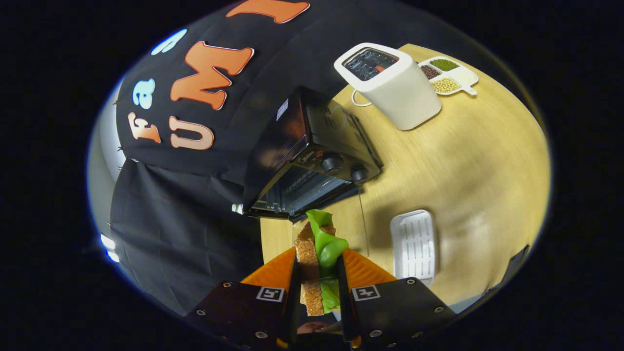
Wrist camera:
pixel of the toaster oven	<312, 156>
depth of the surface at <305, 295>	3.7 in
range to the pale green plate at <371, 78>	no pale green plate in view
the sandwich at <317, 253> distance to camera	4.5 in
